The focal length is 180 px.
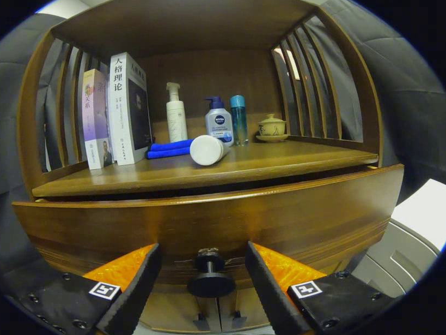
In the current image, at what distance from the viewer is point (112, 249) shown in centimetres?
12.8

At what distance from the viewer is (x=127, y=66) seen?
26.0cm

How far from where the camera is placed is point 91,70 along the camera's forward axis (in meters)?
0.23

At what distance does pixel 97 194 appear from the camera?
156mm

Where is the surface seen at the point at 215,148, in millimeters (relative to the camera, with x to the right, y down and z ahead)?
(-8, -26, 204)

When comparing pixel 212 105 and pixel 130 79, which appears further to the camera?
pixel 212 105

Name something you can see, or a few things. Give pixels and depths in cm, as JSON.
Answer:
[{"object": "blue rolled cloth", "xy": [169, 147], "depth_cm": 33.8}, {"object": "small lidded cup", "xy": [272, 127], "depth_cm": 41.8}, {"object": "blue-capped pump bottle", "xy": [218, 121], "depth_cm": 38.7}, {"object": "countertop", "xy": [158, 177], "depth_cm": 17.3}, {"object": "white pump bottle", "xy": [176, 114], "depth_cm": 37.8}]

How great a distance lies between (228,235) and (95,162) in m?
0.28

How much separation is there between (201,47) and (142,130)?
13.95 inches

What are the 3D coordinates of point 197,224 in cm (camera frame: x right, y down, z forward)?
(-1.9, 5.1, 13.1)

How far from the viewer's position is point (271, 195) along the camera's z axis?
0.13 meters

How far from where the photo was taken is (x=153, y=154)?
321 mm

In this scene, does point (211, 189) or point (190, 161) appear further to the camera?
point (190, 161)

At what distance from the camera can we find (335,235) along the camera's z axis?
15.4 cm

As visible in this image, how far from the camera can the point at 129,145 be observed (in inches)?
11.08

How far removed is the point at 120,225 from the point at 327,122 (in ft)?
1.32

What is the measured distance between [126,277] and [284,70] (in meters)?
0.60

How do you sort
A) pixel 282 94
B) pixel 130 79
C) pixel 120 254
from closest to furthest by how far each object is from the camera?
pixel 120 254 < pixel 130 79 < pixel 282 94
